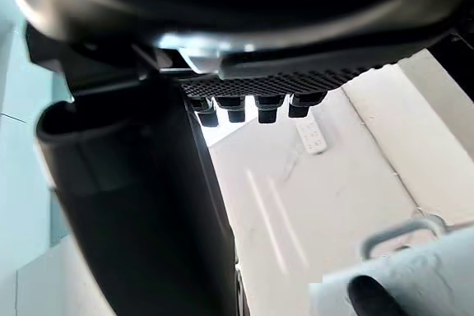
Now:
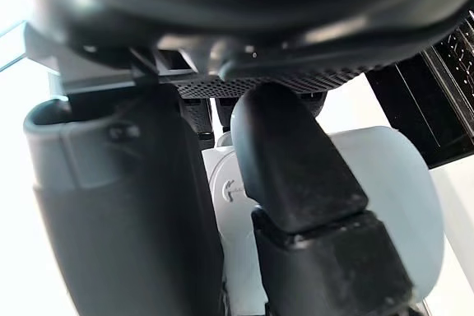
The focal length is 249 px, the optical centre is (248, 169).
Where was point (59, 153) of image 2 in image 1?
moved
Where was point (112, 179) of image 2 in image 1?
moved
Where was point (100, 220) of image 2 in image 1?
moved
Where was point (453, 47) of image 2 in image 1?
out of view
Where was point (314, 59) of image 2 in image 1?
on the gripper
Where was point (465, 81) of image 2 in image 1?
out of view
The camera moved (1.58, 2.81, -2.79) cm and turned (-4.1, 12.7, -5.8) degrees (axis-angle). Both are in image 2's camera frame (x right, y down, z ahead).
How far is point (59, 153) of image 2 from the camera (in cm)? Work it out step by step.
In image 1: it moved, so can't triangulate
Estimated depth ≈ 4.4 cm
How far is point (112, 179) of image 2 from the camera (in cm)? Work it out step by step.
In image 1: it moved, so can't triangulate
Estimated depth ≈ 4.6 cm
